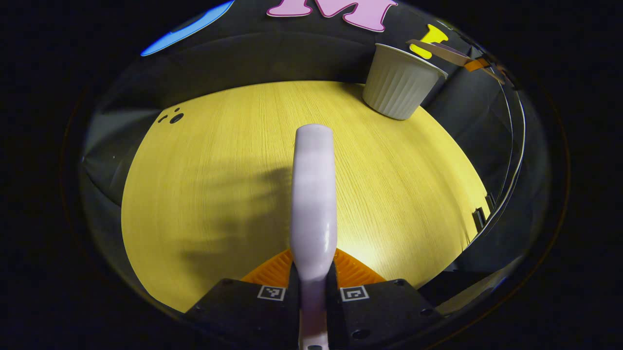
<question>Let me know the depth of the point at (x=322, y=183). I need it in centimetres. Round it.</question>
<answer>11 cm.</answer>
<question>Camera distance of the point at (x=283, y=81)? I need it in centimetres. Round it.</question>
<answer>42 cm.</answer>
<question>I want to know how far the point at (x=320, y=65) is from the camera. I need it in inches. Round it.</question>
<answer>15 in.</answer>
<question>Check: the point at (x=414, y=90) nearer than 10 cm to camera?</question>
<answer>No.</answer>
